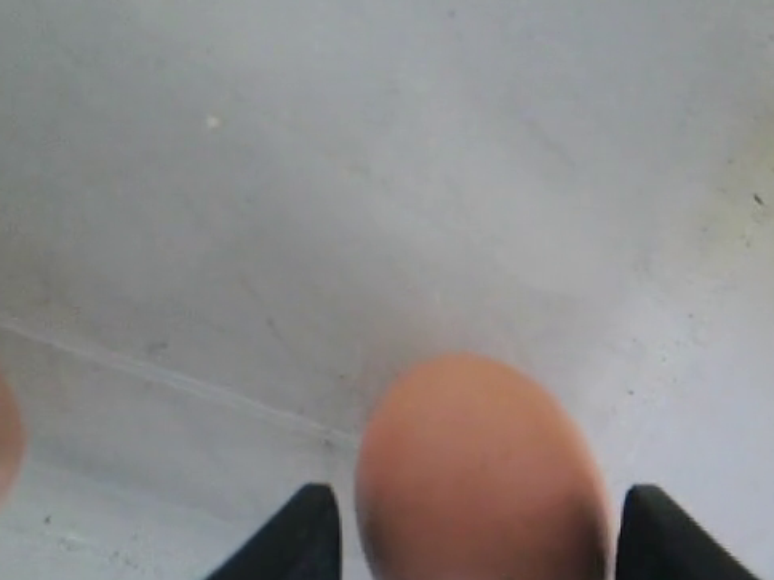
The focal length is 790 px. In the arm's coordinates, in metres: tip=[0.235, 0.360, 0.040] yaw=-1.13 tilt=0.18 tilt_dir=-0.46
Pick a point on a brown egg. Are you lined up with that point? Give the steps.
Brown egg: at (482, 504)
Where the gripper would land: (485, 540)
Gap right in the image ≈ -0.004 m
Gap up in the image ≈ 0.015 m
Image right, in the arm's axes = (cos(yaw), sin(yaw)) = (cos(-1.13), sin(-1.13)) = (0.427, -0.904)
Image up, in the arm's axes = (-sin(yaw), cos(yaw)) = (0.904, 0.427)
Move = gap right × image right + gap up × image up = -0.004 × (0.427, -0.904) + 0.015 × (0.904, 0.427) = (0.012, 0.010) m
Target = tip + move = (0.235, 0.360) + (0.012, 0.010) = (0.247, 0.370) m
Length of the move = √(0.012² + 0.010²) = 0.016 m
Lined up (within 0.02 m)? 0.016 < 0.02, so yes
